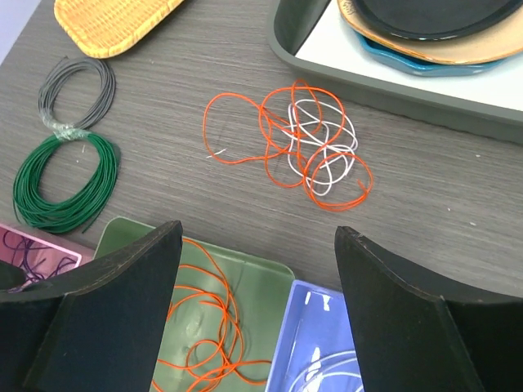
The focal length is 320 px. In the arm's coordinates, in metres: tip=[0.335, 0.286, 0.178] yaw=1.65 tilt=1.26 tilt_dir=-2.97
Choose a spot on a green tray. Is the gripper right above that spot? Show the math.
Green tray: at (260, 282)
Where the gripper would land: (305, 277)
Error right in the image ≈ -0.042 m
Error up in the image ≈ -0.004 m
Image right, in the arm's axes = (cos(yaw), sin(yaw)) = (cos(1.65), sin(1.65)) = (-0.079, 0.997)
Image up, in the arm's axes = (-sin(yaw), cos(yaw)) = (-0.997, -0.079)
Move = error right × image right + error up × image up = -0.042 × (-0.079, 0.997) + (-0.004) × (-0.997, -0.079) = (0.007, -0.042) m
Goal = tip + move = (0.335, 0.286) + (0.007, -0.042) = (0.342, 0.244) m
Distance to move = √(0.007² + (-0.042)²) = 0.043 m
Lined up (within 0.02 m)? 0.043 ≥ 0.02, so no
